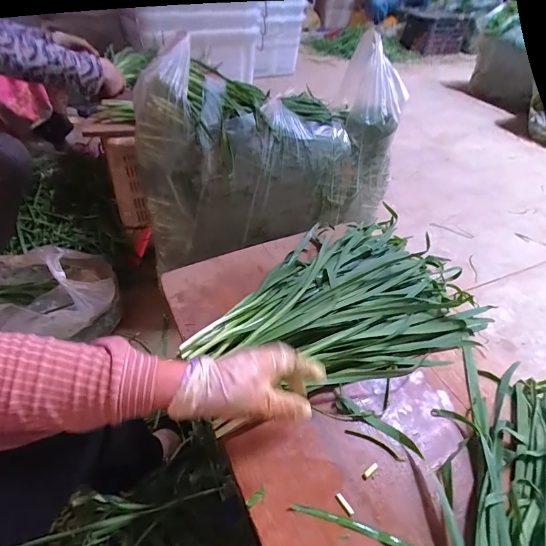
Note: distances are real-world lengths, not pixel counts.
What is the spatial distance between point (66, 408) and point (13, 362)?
0.055m

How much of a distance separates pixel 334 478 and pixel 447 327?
0.987ft

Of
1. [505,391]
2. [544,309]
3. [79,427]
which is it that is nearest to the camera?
[79,427]

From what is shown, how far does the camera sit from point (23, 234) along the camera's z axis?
101.2cm

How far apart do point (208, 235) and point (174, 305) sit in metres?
0.296

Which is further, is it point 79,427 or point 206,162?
point 206,162

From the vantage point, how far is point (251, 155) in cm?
75.1

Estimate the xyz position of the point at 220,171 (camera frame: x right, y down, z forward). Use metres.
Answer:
(-0.111, -0.215, 0.763)

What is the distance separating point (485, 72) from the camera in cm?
220.4

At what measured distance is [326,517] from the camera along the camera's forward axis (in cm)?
39.6

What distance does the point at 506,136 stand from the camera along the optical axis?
195.4 cm

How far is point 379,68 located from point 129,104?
63.8 centimetres

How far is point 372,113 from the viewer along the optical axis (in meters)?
0.791

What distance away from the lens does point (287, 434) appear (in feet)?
1.490

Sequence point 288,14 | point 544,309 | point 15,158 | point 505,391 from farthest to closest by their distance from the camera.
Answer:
point 288,14
point 544,309
point 15,158
point 505,391

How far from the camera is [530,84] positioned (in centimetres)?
195.3

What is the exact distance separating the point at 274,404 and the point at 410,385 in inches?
10.29

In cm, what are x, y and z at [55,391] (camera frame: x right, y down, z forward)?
(-17.5, 9.6, 29.0)

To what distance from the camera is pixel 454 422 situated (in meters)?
0.475

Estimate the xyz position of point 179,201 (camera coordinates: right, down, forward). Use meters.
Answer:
(-0.217, -0.165, 0.835)

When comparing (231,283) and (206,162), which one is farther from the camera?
(206,162)

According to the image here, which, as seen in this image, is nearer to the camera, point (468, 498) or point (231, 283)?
point (468, 498)

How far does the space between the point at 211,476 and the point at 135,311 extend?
519 millimetres
